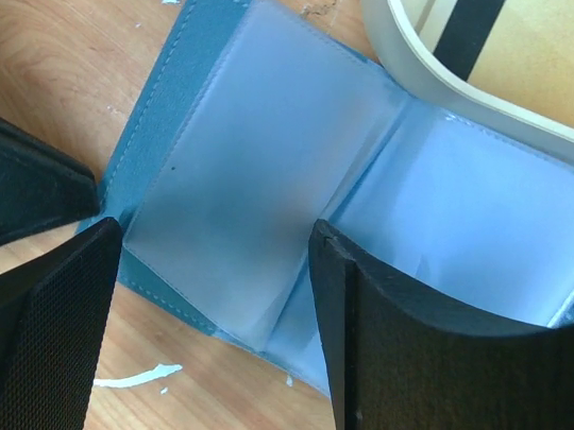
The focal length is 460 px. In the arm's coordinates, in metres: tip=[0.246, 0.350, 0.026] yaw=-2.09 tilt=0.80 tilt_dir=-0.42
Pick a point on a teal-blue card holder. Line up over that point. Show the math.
Teal-blue card holder: pixel (156, 101)
Spot straight below the gripper: (213, 232)
Error right in the picture ≈ -0.020 m
Error up in the picture ≈ 0.043 m
Picture right, in the arm's axes = (cos(yaw), sin(yaw)) = (cos(-2.09), sin(-2.09)) = (-0.496, -0.868)
Picture up, in the arm's axes = (-sin(yaw), cos(yaw)) = (0.868, -0.496)
Move = error right * picture right + error up * picture up = -0.020 * (-0.496, -0.868) + 0.043 * (0.868, -0.496) = (0.047, -0.004) m
New position = tip + move = (0.246, 0.350) + (0.047, -0.004) = (0.293, 0.346) m
Length of the move = sqrt(0.047^2 + (-0.004)^2) = 0.047 m
Already lined up (within 0.02 m)? 0.047 >= 0.02, so no
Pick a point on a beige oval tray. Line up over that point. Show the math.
Beige oval tray: pixel (423, 58)
Spot straight below the gripper: (213, 232)
Error right in the picture ≈ 0.054 m
Error up in the picture ≈ 0.049 m
Picture right, in the arm's axes = (cos(yaw), sin(yaw)) = (cos(-2.09), sin(-2.09)) = (-0.496, -0.868)
Picture up, in the arm's axes = (-sin(yaw), cos(yaw)) = (0.868, -0.496)
Move = error right * picture right + error up * picture up = 0.054 * (-0.496, -0.868) + 0.049 * (0.868, -0.496) = (0.016, -0.071) m
New position = tip + move = (0.246, 0.350) + (0.016, -0.071) = (0.262, 0.279) m
Length of the move = sqrt(0.016^2 + (-0.071)^2) = 0.073 m
Already lined up (within 0.02 m)? 0.073 >= 0.02, so no
